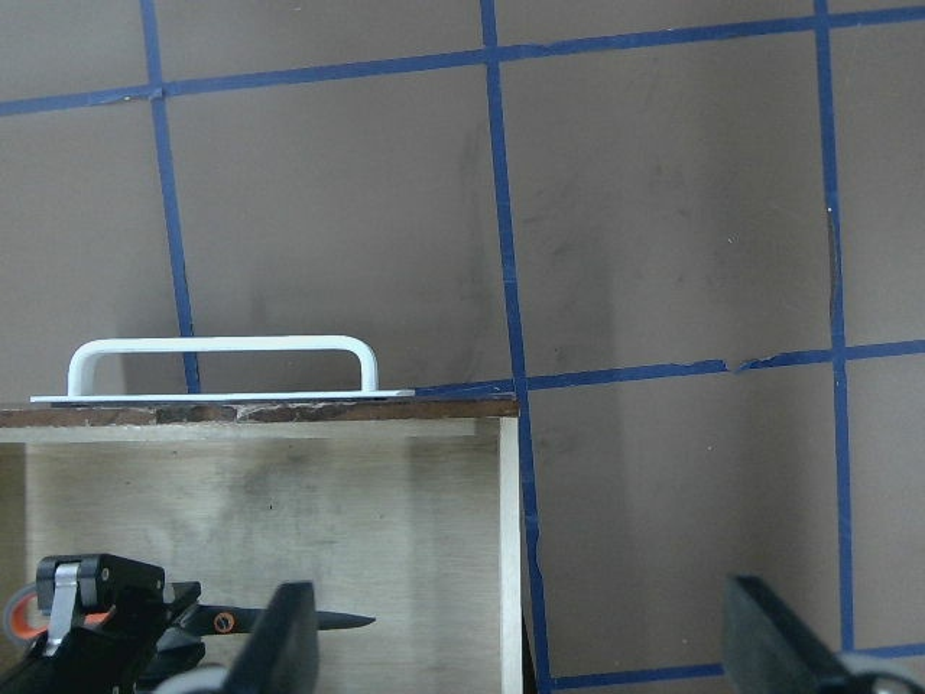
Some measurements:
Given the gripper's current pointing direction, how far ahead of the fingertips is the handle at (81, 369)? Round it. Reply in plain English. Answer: The approach-axis offset between the TCP and the handle at (81, 369) is 21 centimeters.
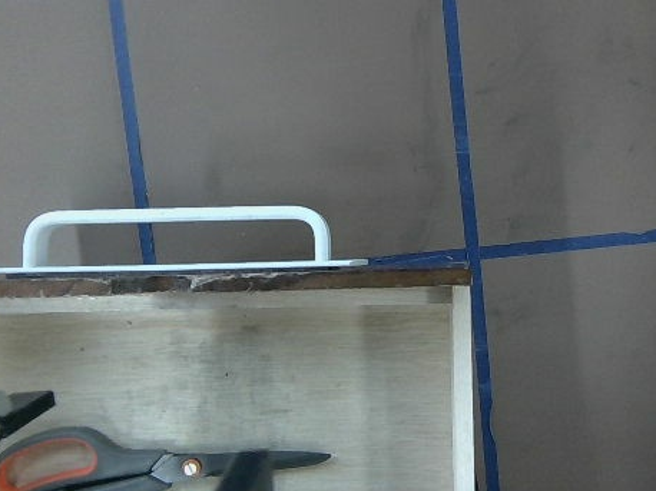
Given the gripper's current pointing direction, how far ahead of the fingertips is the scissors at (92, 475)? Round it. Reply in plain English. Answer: The approach-axis offset between the TCP and the scissors at (92, 475) is 21 centimeters.
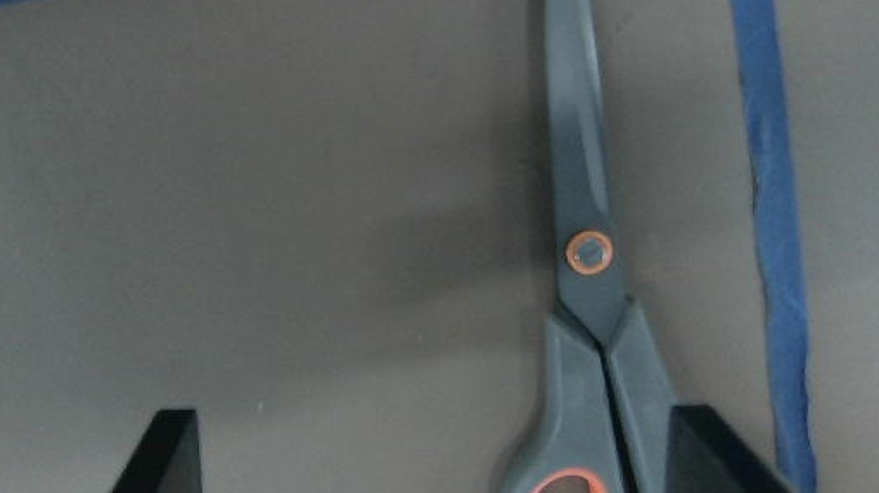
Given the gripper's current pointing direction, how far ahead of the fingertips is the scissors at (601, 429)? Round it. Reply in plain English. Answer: The approach-axis offset between the TCP and the scissors at (601, 429) is 3 centimeters.
